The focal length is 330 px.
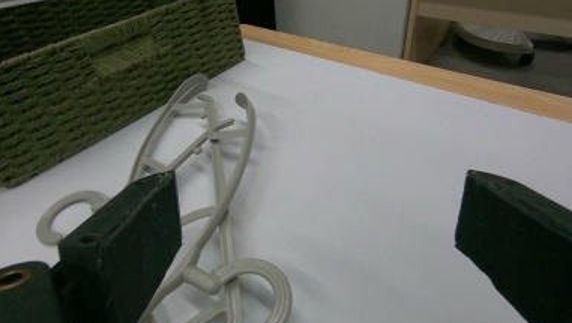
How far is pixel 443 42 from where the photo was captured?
1.867 metres

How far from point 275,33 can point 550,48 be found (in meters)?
1.786

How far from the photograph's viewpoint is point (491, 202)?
0.081 metres

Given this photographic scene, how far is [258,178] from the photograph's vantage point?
342mm

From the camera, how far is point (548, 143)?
1.104ft

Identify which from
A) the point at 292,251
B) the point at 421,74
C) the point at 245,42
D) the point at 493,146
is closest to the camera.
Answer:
the point at 292,251

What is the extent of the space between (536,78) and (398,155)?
1620mm

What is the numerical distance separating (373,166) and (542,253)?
0.902 feet

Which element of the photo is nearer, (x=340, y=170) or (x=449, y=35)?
(x=340, y=170)

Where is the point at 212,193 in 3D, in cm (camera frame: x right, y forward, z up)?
(-7.5, 33.3, -3.2)

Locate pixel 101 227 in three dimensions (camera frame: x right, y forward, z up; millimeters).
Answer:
(-37, 65, -13)

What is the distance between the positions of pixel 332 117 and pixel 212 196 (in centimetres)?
17.8

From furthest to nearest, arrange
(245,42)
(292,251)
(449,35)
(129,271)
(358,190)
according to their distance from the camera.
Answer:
(449,35)
(245,42)
(358,190)
(292,251)
(129,271)

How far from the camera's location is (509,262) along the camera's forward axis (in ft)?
0.250

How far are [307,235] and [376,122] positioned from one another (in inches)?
7.10

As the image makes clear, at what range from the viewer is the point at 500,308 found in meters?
0.222

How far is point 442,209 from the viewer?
289 millimetres

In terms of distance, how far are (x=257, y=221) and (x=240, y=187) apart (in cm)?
4.9

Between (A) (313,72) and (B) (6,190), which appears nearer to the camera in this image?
(B) (6,190)

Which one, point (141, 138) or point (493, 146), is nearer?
point (493, 146)

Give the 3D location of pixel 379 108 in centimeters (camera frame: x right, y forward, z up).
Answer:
(11.8, 41.4, 6.7)

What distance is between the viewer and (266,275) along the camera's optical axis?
225 mm

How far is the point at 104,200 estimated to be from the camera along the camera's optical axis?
33.2 centimetres
